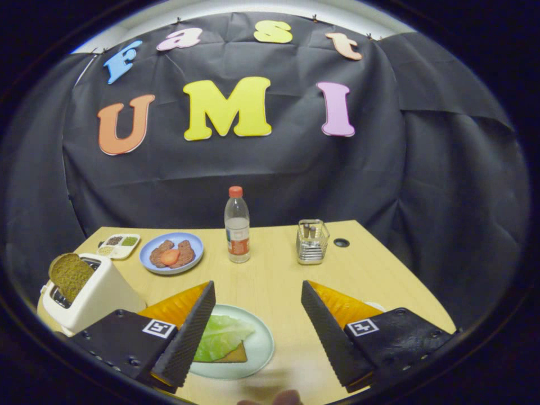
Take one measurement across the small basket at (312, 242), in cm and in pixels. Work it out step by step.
Physical span ≈ 8.3 cm
Edges: (296, 242), (327, 242)
Span in pixels = 327 − 296 = 31 px
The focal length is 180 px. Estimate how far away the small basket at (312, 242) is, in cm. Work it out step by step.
Distance from the camera = focal length × physical span ÷ span in pixels = 180 × 8.3 ÷ 31 = 48.2 cm
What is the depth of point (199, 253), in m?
0.50
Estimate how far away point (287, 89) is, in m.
0.61
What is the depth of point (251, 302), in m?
0.34
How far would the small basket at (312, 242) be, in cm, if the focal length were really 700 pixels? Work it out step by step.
Distance from the camera = focal length × physical span ÷ span in pixels = 700 × 8.3 ÷ 31 = 187.4 cm
